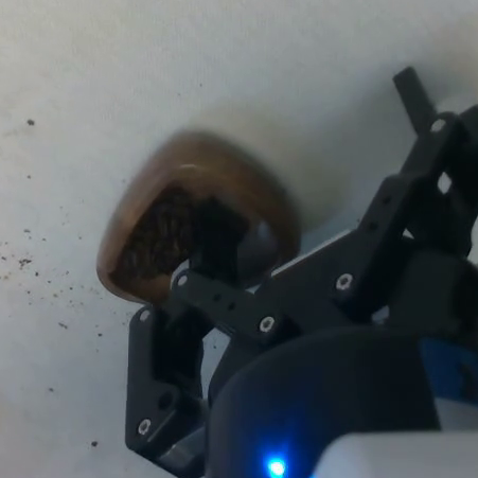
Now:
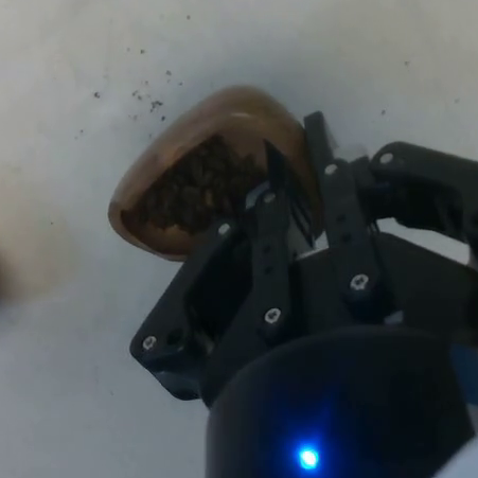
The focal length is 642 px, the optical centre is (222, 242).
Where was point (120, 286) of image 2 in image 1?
[49, 430]
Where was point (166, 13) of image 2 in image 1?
[3, 179]
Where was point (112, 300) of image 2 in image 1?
[46, 442]
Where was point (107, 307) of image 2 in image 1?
[43, 449]
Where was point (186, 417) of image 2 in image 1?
out of view
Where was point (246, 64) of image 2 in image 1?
[107, 216]
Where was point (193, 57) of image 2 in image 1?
[47, 217]
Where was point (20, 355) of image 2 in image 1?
out of view
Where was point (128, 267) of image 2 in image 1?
[51, 412]
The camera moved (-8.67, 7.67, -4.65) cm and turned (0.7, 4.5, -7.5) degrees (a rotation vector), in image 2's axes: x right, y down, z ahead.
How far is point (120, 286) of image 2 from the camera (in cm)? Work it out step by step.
Match in image 1: (49, 430)
Lens distortion: small
Corrected for the turn = (49, 430) rotated by (-0.7, -4.5, 7.5) degrees = (-32, 415)
Disparity in x = -32 - 120 = -152 px
Pixels from centre = -32 - 222 = -254 px
Depth = (focal length × move right - pixels from centre × move ahead) / disparity = (642 × (-8.67) - (-254) × (-4.65)) / (-152) = (-5566.14 - 1181.1) / (-152) = -6747.24 / (-152) = 44.4 cm
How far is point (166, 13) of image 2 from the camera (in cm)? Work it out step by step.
Match in image 1: (3, 179)
Lens distortion: small
Corrected for the turn = (3, 179) rotated by (-0.7, -4.5, 7.5) degrees = (-44, 153)
Disparity in x = -44 - 166 = -210 px
Pixels from centre = -44 - 222 = -266 px
Depth = (focal length × move right - pixels from centre × move ahead) / disparity = (642 × (-8.67) - (-266) × (-4.65)) / (-210) = (-5566.14 - 1236.9) / (-210) = -6803.04 / (-210) = 32.4 cm
